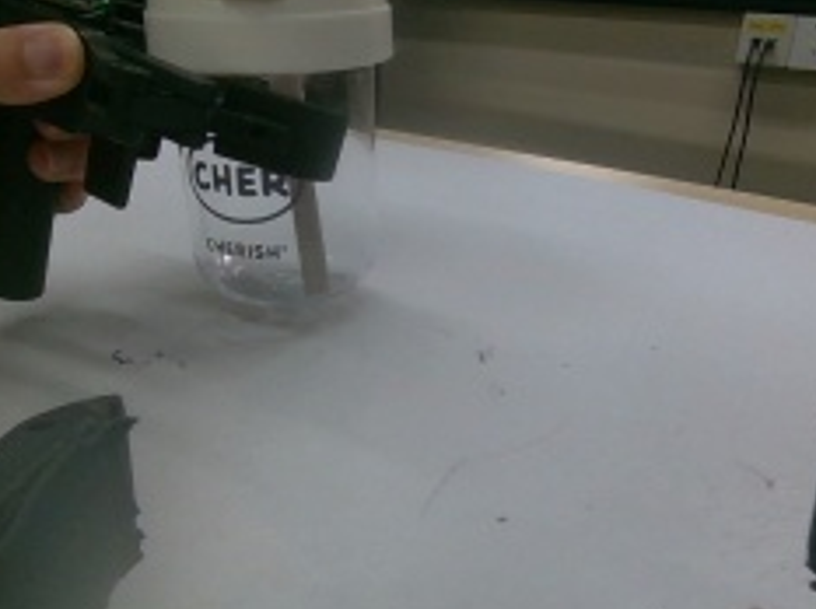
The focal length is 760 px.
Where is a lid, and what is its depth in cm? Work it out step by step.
Position in the image: (236, 22)
Opposite edges: (145, 17), (390, 17)
Apparent span = 390 - 145 = 245 px
Actual span ≈ 7.8 cm
Depth = focal length · actual span / apparent span = 760 · 7.8 / 245 = 24.2 cm
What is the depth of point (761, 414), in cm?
24.3
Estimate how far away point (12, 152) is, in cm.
26.2
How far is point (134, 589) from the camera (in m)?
0.183
